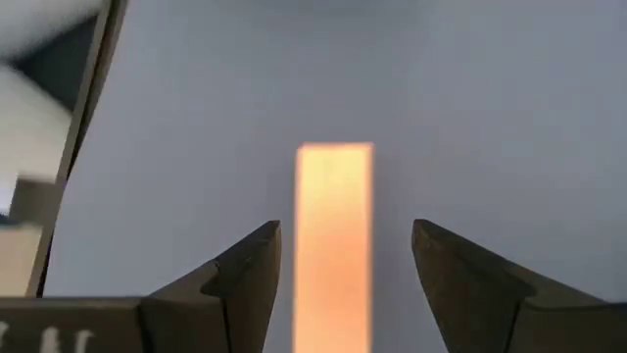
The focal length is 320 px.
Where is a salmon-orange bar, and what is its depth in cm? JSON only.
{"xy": [333, 235], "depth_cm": 12.7}
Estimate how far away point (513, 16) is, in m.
0.143
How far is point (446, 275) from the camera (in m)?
0.083
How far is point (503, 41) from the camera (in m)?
0.142
